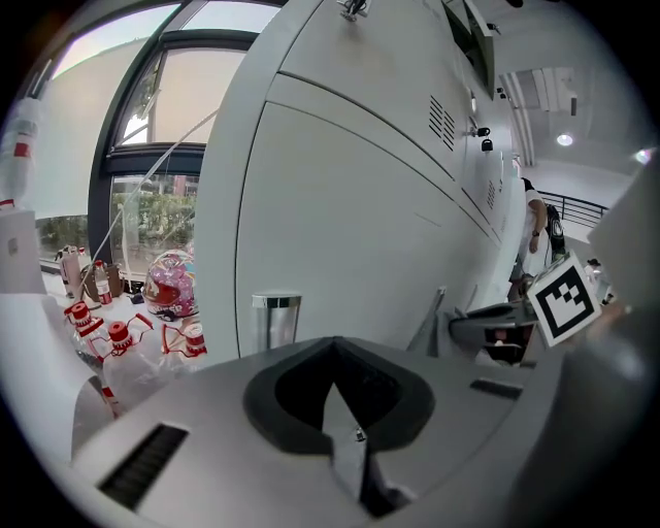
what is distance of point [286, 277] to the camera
4.8in

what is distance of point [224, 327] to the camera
4.4in

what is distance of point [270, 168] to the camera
3.7in

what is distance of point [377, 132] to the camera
4.5in

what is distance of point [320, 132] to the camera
3.9in

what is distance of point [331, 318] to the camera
6.1in

